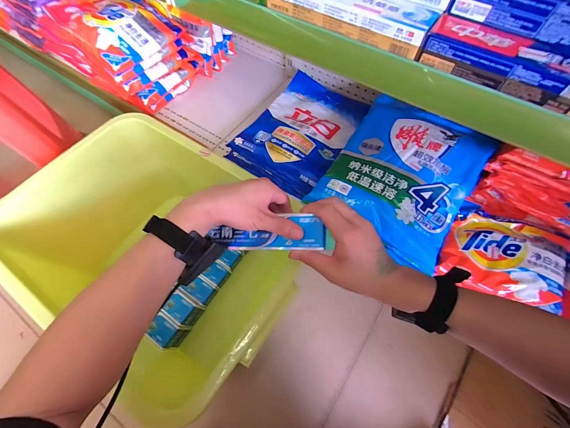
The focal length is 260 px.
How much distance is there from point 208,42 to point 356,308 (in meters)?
0.829

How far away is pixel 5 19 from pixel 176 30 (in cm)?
74.0

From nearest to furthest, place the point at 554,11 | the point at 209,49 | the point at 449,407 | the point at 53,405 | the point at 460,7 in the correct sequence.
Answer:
1. the point at 53,405
2. the point at 554,11
3. the point at 460,7
4. the point at 449,407
5. the point at 209,49

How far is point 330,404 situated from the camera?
55.1 cm

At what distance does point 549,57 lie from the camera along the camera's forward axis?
253 millimetres

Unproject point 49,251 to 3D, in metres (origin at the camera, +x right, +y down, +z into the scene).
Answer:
(-0.446, 0.072, 0.501)

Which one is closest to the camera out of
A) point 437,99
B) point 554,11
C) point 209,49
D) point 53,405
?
point 53,405

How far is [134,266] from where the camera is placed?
0.268 meters

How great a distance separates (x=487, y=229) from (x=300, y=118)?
1.580 feet

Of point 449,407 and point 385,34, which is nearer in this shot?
point 385,34

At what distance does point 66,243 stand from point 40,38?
0.790m

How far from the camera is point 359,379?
22.71 inches

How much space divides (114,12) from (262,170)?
1.885 feet

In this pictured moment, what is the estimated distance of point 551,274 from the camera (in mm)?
422

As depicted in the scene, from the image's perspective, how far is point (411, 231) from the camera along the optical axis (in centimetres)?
47.6

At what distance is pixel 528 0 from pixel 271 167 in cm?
44.6

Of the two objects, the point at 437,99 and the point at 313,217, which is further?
the point at 437,99

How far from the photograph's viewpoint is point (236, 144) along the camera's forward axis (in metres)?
0.618

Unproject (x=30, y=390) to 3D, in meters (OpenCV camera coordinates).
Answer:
(-0.205, 0.142, 0.213)

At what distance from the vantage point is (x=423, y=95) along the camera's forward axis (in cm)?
73.4

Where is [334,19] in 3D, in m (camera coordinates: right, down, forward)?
(0.059, -0.229, 0.312)

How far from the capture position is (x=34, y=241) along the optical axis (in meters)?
0.481

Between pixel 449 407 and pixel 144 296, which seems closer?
pixel 144 296
